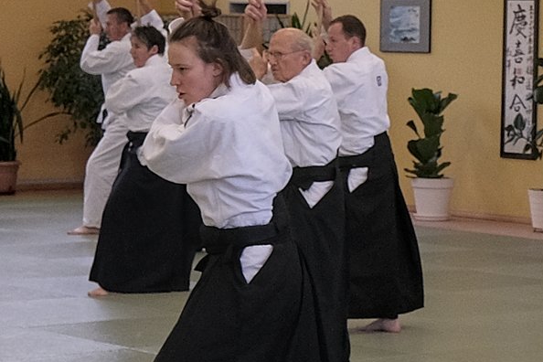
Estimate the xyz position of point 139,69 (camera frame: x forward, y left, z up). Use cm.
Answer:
(925, 78, 66)

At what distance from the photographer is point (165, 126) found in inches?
160

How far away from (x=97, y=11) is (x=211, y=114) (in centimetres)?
707

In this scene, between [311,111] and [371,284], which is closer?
[311,111]

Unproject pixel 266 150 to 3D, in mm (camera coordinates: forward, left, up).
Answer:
(4063, 13, 79)

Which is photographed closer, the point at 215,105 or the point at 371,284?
the point at 215,105

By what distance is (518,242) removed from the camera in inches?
451

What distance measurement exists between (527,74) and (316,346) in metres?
8.85

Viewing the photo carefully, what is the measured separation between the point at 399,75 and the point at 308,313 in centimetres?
966

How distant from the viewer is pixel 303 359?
4.05 meters

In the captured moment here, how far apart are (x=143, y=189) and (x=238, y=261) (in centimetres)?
434

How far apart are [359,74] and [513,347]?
56.9 inches

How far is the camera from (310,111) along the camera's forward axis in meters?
5.56

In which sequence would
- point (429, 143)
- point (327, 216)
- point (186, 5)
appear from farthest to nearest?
point (429, 143), point (327, 216), point (186, 5)

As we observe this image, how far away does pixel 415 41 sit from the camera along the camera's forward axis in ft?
44.1

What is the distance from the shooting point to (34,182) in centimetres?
1474

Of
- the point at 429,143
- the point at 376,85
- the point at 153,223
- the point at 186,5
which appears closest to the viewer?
the point at 186,5

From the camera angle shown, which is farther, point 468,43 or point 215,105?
point 468,43

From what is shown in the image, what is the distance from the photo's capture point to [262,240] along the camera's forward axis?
4.07 m

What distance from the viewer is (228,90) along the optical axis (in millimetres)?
4089

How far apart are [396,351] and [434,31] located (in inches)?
264

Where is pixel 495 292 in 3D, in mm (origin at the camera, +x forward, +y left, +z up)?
(8909, -1256, -631)

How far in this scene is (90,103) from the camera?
1404 cm
